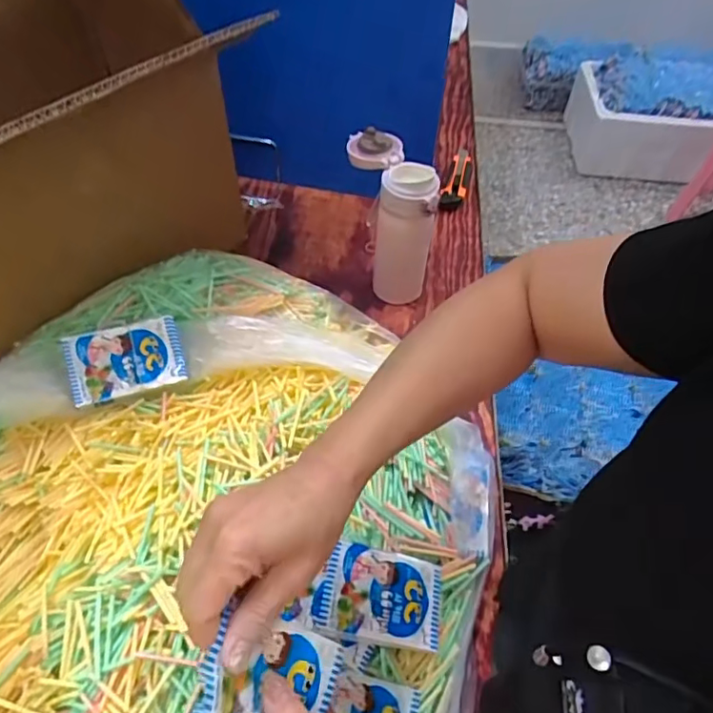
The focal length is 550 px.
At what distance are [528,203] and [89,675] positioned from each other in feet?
6.153

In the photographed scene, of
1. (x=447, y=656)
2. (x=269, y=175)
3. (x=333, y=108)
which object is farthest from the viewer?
(x=269, y=175)

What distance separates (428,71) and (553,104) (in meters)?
1.782

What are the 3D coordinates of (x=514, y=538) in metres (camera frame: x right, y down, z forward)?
(0.168, 0.194, 0.587)

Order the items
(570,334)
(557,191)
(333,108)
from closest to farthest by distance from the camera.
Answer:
1. (570,334)
2. (333,108)
3. (557,191)

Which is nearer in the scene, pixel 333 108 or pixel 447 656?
pixel 447 656

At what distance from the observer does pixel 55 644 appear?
1.427 feet

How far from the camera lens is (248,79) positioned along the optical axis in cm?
72.4

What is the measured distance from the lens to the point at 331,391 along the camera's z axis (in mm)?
535

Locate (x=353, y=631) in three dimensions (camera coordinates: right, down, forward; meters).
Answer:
(-0.003, 0.216, 0.432)

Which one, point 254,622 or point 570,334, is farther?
point 570,334

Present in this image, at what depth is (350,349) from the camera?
0.561 m

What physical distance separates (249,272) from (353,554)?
331 mm

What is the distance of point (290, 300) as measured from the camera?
1.971 ft

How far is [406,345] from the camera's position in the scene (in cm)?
36.7

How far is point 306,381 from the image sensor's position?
547mm

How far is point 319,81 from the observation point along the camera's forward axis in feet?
2.424

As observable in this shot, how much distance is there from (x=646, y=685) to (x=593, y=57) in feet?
7.563

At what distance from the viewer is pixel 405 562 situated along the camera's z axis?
472 millimetres

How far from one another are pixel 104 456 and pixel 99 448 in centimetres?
1.1

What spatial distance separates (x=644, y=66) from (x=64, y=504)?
216.0 centimetres

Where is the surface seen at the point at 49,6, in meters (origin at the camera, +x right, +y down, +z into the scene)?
(-0.406, -0.463, 0.726)

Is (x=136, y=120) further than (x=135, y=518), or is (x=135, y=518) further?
(x=136, y=120)
